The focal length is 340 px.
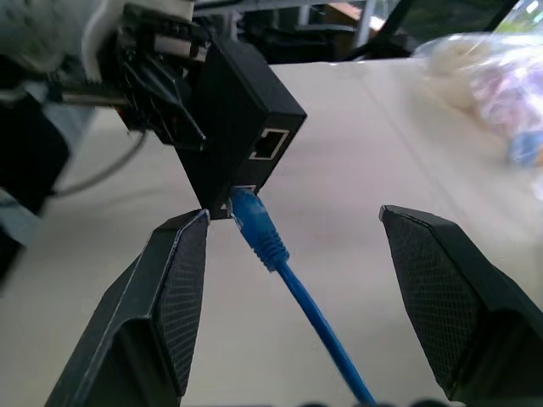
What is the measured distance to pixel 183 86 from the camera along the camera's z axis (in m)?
0.141

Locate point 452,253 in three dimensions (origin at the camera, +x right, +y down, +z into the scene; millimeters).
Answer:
(38, 10, 69)

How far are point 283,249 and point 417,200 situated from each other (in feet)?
0.875

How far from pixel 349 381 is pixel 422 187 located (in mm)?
308

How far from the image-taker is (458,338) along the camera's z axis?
0.064m

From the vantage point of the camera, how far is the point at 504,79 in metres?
0.421

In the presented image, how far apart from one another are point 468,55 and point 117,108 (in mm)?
484

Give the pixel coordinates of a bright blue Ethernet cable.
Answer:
(280, 258)

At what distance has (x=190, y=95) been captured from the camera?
139 millimetres

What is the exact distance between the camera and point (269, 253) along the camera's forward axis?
0.108 meters

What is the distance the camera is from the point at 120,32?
15.9cm

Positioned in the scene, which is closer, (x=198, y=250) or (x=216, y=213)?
(x=198, y=250)

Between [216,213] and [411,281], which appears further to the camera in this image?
[216,213]

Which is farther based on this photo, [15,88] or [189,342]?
[15,88]

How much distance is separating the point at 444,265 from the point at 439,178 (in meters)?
0.333

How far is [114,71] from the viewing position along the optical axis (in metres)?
0.163

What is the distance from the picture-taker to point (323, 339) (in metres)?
0.088

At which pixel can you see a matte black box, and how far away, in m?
[242, 119], 0.119 m

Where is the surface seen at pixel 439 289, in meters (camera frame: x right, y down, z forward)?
(0.036, 0.018, 0.070)
